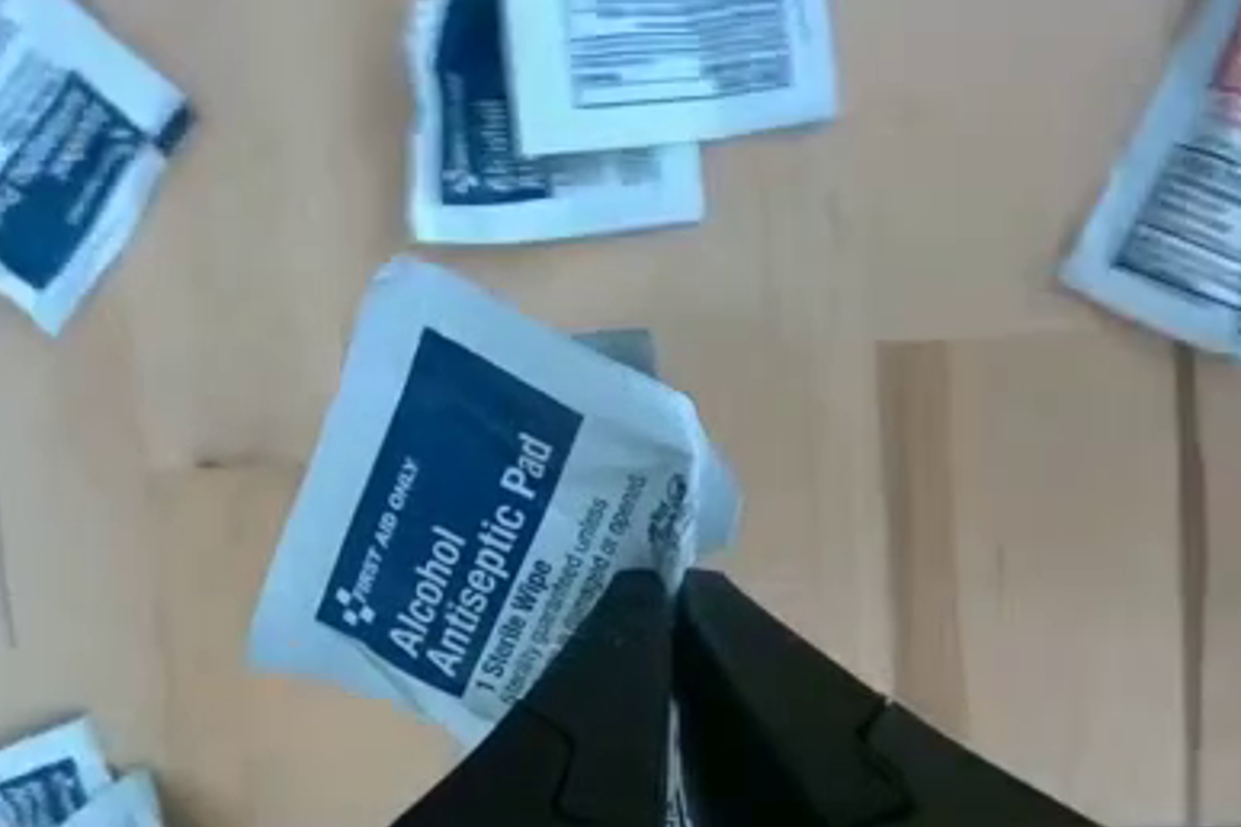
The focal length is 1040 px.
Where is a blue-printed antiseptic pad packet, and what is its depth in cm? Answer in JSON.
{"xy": [514, 476], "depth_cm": 11.7}
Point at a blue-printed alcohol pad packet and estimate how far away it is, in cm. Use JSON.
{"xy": [30, 123], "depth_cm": 19.3}
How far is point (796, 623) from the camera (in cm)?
18.8
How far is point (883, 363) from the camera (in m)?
0.17
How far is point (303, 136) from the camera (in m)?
0.19
